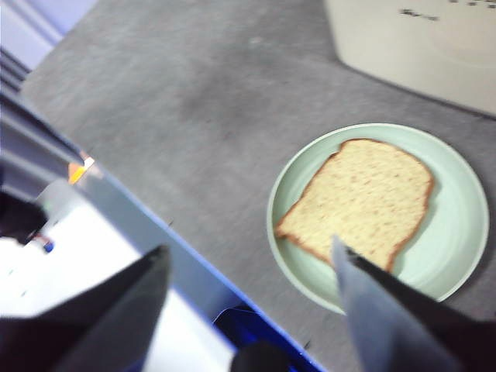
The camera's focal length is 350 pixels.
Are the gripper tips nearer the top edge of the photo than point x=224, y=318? Yes.
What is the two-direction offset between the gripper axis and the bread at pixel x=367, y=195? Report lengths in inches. 4.4 inches to the right; 2.5 inches down.
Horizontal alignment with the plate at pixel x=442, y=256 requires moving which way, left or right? Right.
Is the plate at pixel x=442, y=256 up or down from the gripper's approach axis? Down.
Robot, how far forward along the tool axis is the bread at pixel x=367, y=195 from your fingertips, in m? 0.202 meters.
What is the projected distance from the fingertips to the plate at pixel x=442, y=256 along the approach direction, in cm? 15.7 centimeters.
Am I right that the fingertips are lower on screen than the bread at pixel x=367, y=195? Yes.
